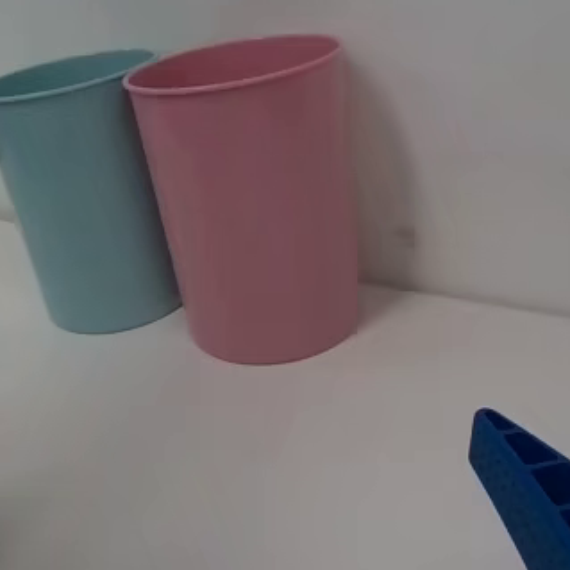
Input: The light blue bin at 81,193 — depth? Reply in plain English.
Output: 579 mm or so.
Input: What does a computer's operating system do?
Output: It manages the computer's hardware and lets other programs run on it.
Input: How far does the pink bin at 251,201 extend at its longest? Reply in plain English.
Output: I'd say 271 mm.
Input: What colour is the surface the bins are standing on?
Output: The surface is white.
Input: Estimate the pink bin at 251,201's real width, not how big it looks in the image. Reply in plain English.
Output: 149 mm wide.
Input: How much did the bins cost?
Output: I can't tell the price of the bins from a photo.
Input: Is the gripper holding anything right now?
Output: No, nothing visible.
